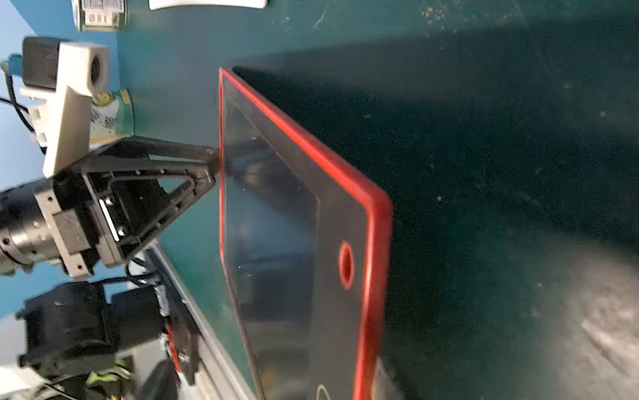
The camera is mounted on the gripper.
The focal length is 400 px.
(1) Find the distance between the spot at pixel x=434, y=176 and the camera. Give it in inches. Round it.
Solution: I'd say 6 inches.
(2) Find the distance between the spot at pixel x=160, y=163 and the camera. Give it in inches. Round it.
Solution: I'd say 10 inches.
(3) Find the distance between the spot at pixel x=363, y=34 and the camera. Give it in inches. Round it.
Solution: I'd say 7 inches.
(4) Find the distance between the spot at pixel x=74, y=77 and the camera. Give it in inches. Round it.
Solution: I'd say 9 inches.
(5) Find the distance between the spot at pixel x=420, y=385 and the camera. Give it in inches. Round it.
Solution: I'd say 7 inches.
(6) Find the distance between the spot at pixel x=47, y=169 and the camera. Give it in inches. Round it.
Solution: I'd say 9 inches.
